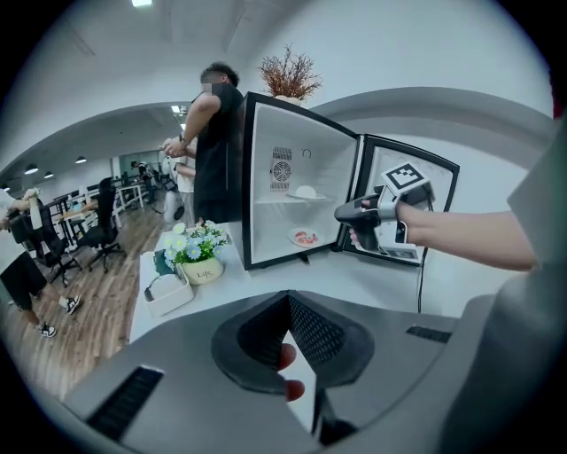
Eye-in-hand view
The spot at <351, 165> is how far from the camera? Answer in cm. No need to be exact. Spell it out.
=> Forty-five centimetres.
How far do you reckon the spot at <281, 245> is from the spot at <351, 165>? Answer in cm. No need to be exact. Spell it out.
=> Forty centimetres.
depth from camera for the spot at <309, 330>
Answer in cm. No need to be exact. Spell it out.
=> Seven centimetres.
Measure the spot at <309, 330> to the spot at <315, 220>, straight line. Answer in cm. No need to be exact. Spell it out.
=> Sixty-one centimetres.
